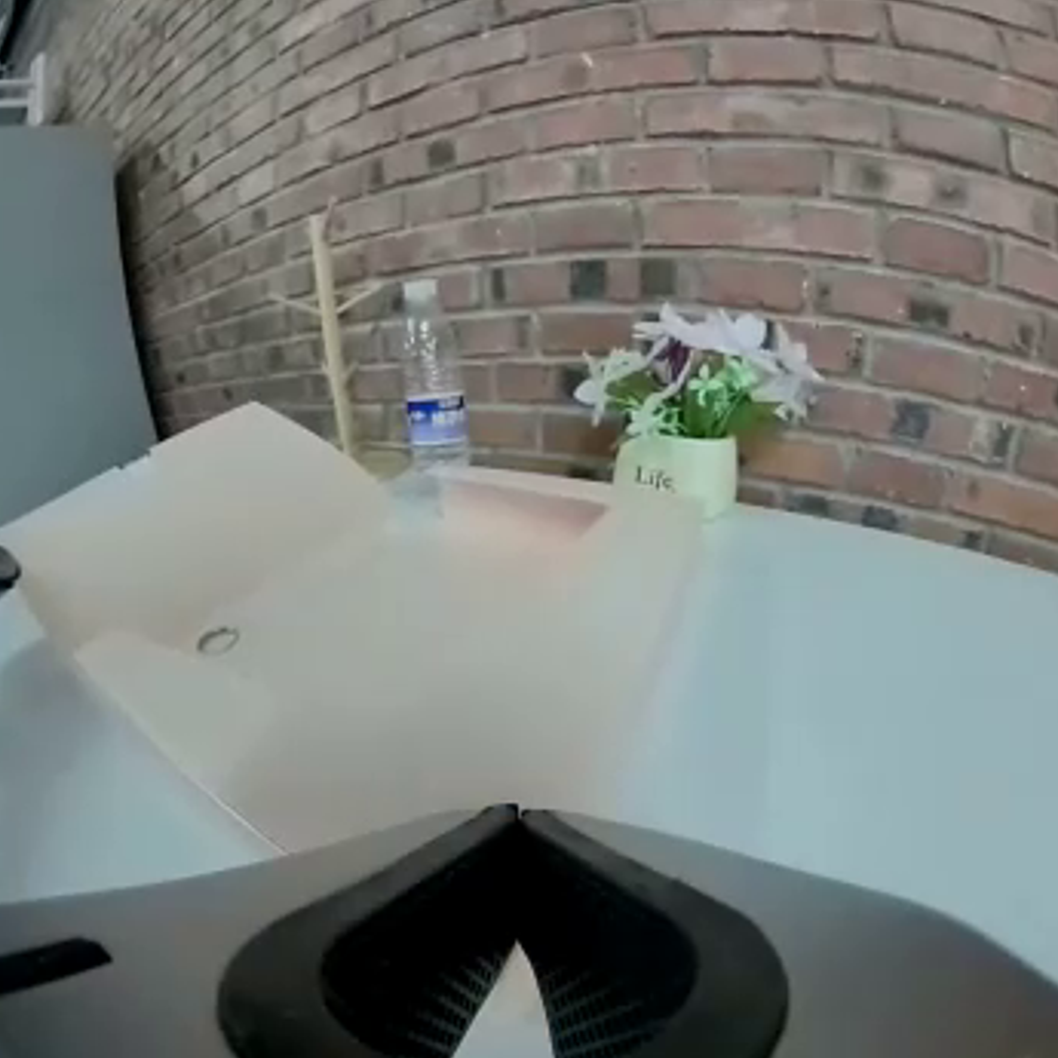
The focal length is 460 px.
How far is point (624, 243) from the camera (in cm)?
41.9
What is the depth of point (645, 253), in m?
0.415
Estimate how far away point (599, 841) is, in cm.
9.0
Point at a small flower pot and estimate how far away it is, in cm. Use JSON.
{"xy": [697, 470], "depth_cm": 40.9}
